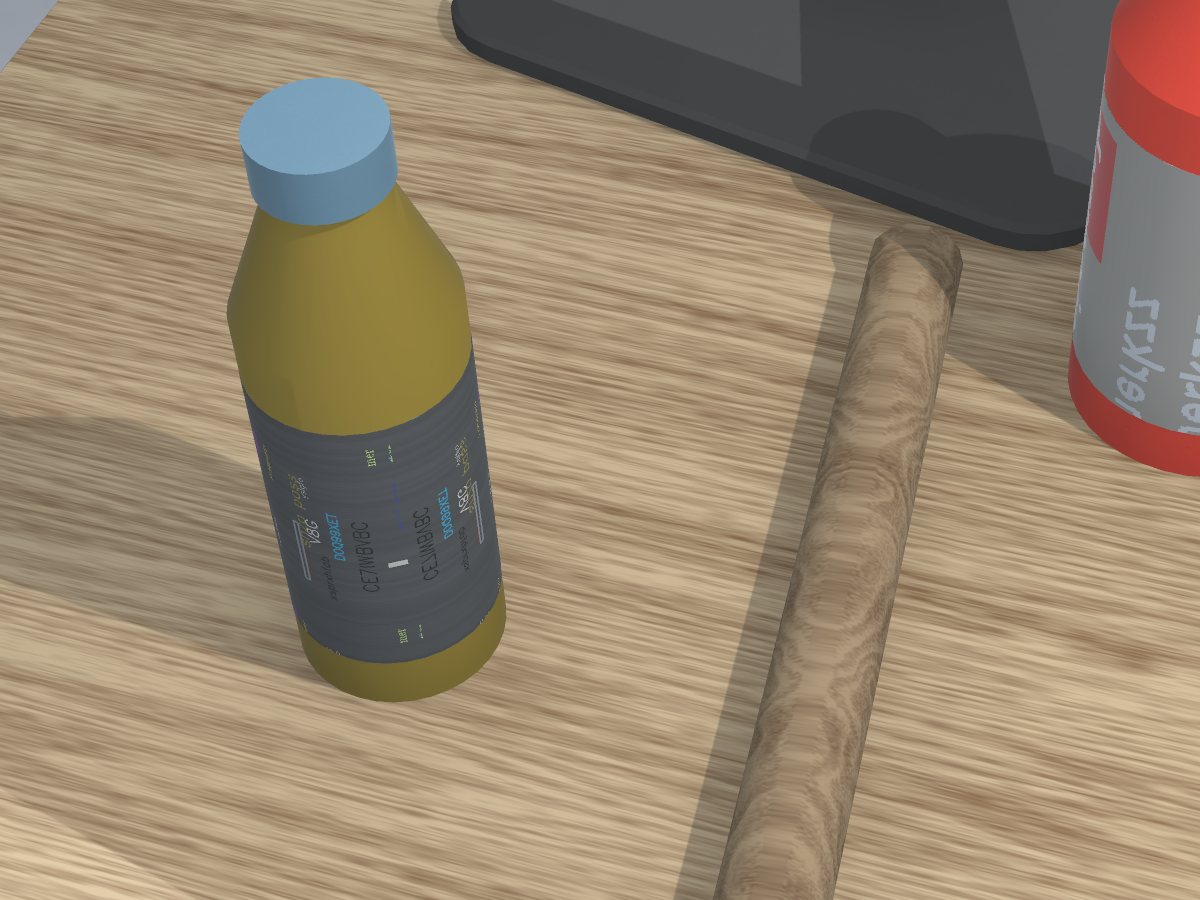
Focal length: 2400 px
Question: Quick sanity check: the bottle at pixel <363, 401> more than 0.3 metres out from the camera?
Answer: Yep

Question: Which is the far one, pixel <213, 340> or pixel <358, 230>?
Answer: Pixel <213, 340>

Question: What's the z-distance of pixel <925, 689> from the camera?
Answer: 0.562 metres

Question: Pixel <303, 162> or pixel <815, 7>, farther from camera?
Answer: Pixel <815, 7>

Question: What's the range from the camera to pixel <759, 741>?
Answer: 0.529 metres

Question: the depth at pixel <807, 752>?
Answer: 0.521 metres

